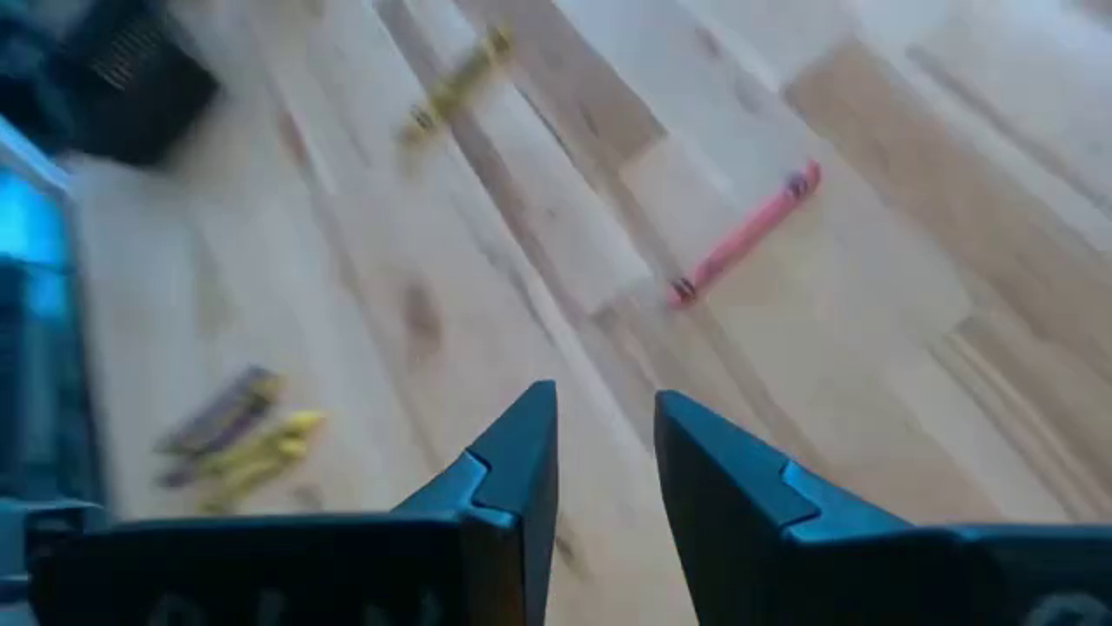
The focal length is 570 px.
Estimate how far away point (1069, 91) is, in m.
0.198
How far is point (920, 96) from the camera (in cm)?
21.8
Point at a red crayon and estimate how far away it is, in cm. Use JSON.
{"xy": [746, 232], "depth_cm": 23.4}
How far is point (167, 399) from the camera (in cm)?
36.2
